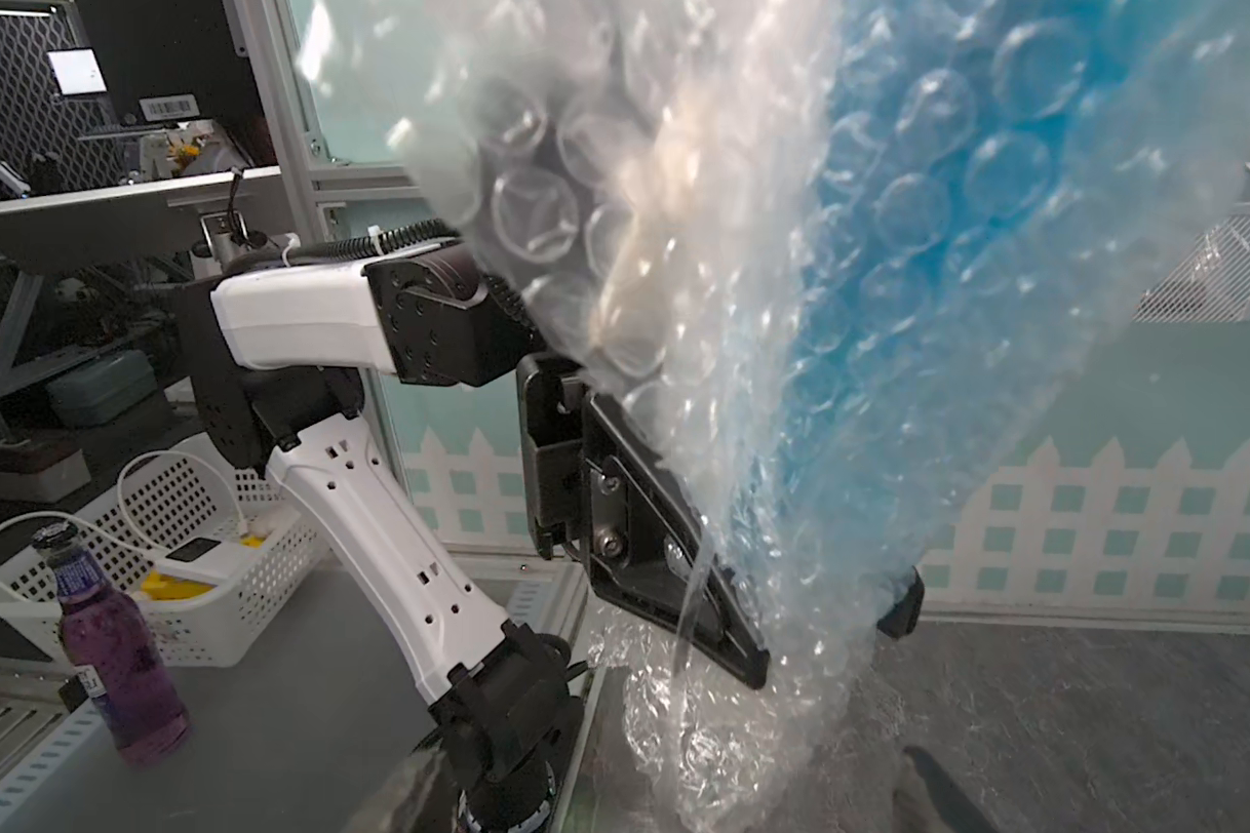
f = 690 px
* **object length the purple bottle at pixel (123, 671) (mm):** 211
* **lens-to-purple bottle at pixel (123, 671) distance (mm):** 580
